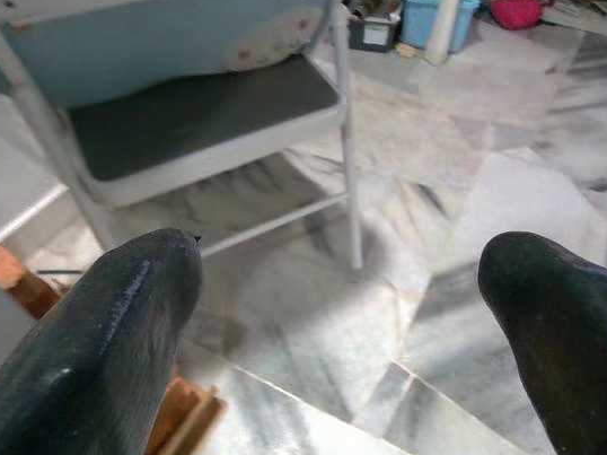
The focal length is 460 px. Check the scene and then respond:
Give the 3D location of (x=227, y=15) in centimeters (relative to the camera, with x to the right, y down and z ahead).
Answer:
(-9.3, -25.9, 56.5)

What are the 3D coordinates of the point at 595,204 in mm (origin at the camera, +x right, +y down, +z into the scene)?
(674, -52, 1047)

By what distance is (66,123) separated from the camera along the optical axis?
620mm

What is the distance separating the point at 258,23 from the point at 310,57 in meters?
0.130

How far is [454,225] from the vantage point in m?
1.013

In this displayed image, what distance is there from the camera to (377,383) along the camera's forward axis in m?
0.811

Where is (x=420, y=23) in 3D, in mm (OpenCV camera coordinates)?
(350, -612, 1373)

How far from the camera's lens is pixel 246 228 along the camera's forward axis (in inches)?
39.64

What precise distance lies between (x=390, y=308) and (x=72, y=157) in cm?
60.6

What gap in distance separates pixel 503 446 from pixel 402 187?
573 millimetres

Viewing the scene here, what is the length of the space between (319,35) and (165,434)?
25.60 inches

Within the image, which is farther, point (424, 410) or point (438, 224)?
point (438, 224)

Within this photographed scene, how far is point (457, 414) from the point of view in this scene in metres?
0.776

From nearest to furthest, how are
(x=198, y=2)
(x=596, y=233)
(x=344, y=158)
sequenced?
(x=198, y=2), (x=344, y=158), (x=596, y=233)

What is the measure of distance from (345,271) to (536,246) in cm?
85.8

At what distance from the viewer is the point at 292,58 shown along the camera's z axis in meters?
0.712

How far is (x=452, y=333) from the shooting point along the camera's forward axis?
2.835ft

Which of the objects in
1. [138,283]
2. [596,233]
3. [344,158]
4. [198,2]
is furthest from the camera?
[596,233]

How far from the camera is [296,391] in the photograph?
2.640ft

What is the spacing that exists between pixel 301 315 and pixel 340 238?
196 mm

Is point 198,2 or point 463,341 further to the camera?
point 463,341

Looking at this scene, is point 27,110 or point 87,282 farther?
point 27,110

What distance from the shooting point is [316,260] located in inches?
37.81
